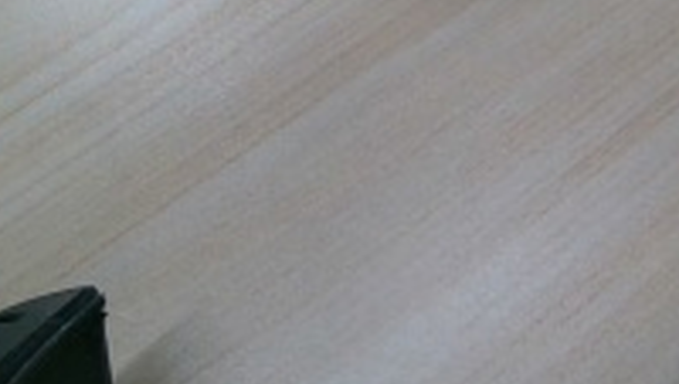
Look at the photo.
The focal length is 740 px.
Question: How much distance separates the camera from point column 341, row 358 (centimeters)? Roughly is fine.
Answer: 10

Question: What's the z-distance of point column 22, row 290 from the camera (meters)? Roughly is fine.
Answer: 0.11

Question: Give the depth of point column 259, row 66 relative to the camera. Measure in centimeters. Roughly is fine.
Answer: 13

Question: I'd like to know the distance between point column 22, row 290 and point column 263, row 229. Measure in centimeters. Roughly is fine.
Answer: 4

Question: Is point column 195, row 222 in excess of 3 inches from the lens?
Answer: Yes.

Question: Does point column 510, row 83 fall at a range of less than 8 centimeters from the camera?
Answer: No.

